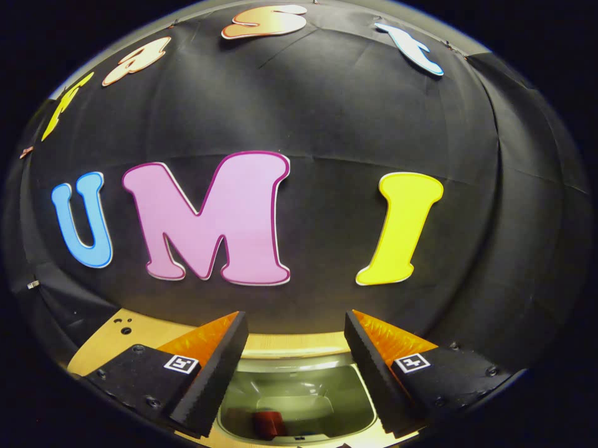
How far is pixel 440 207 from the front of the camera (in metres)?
0.37

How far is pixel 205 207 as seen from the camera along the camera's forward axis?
33.6 centimetres

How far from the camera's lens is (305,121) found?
298 mm

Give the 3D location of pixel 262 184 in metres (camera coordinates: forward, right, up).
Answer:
(0.331, -0.062, 0.077)

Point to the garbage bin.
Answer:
[296,398]

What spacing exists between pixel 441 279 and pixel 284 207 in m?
0.51

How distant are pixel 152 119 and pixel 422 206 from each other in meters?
0.59

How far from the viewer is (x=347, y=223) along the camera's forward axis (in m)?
0.37

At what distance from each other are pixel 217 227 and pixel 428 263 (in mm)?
507

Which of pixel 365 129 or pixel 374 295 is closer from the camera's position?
pixel 365 129

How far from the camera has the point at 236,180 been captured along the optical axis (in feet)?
1.06

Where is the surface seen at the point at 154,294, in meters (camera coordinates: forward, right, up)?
(0.429, -0.418, -0.225)

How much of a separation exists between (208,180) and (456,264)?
671 millimetres

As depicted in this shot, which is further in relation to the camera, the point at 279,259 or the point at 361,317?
the point at 279,259

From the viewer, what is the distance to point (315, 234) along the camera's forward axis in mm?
376

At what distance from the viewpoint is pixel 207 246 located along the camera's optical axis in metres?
0.37

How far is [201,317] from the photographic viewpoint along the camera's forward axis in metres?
0.49

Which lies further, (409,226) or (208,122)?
(409,226)
